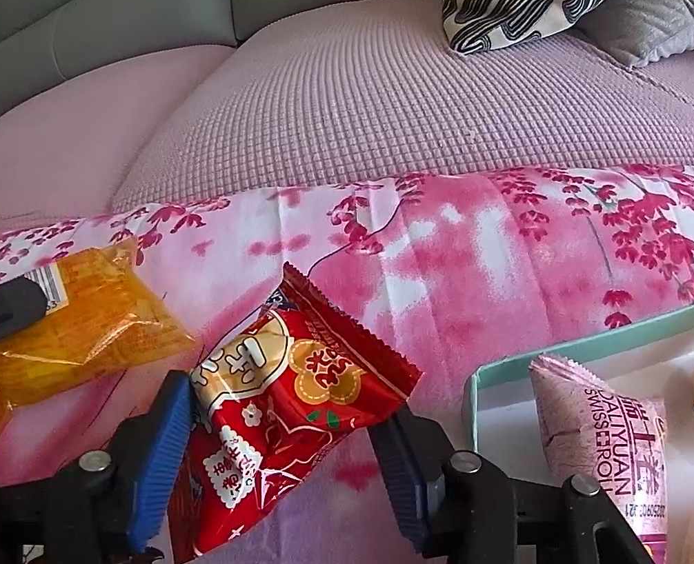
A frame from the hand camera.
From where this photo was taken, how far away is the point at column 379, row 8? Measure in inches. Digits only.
21.2
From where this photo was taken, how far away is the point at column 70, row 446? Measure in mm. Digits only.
155
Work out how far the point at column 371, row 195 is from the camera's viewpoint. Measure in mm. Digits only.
240
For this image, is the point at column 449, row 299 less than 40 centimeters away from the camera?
Yes.
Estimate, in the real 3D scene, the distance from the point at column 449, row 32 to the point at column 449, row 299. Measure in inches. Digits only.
11.9
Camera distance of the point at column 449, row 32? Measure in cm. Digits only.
35.0
